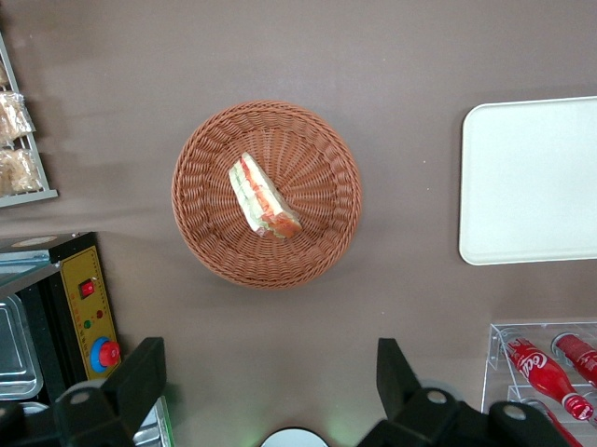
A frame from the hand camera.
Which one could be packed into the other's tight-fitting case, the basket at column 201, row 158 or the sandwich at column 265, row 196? the sandwich
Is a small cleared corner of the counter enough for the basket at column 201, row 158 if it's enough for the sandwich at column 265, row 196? no
